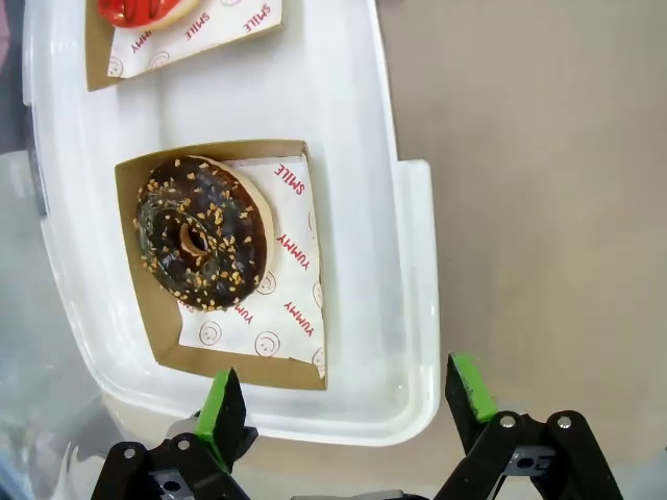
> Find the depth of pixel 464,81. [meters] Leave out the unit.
0.180
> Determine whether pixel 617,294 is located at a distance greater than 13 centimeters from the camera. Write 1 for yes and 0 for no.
1
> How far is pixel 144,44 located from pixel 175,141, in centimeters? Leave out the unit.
7.6
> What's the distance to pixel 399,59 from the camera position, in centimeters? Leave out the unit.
18.4
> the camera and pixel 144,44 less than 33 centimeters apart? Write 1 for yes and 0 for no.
1
